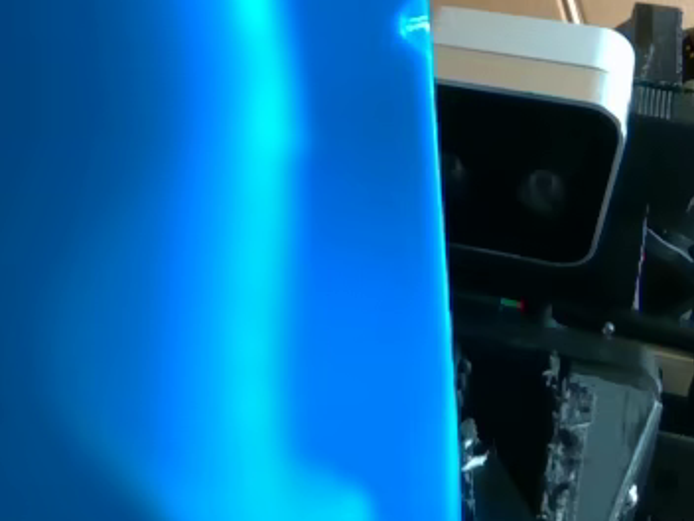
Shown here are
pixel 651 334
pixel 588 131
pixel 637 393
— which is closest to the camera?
pixel 588 131

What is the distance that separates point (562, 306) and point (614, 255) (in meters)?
0.02

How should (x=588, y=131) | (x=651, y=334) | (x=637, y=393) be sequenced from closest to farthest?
(x=588, y=131)
(x=637, y=393)
(x=651, y=334)

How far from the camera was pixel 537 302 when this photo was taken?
14.2cm

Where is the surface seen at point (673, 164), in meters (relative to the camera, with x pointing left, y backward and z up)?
(-0.056, -0.102, 0.016)

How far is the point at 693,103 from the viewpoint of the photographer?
9.8cm

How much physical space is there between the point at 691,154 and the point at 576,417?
2.08 inches

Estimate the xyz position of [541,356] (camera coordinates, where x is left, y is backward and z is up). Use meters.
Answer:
(-0.040, -0.128, -0.020)

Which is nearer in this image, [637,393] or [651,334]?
[637,393]

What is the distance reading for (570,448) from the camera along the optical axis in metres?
0.11

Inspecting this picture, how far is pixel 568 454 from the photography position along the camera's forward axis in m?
0.11

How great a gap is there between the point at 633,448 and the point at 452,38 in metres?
0.08

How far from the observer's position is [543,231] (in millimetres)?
117

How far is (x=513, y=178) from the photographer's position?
0.364 feet

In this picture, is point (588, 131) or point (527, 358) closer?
point (588, 131)

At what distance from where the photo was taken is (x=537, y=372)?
5.07 inches

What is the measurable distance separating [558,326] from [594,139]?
0.178 feet

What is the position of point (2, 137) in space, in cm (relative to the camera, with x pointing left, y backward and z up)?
(3.3, -6.9, 1.2)

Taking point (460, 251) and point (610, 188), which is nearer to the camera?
point (610, 188)

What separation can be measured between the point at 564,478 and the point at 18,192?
95 millimetres

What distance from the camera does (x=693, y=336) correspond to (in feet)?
0.45

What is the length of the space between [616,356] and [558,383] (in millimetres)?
16

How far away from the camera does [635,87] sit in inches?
4.02
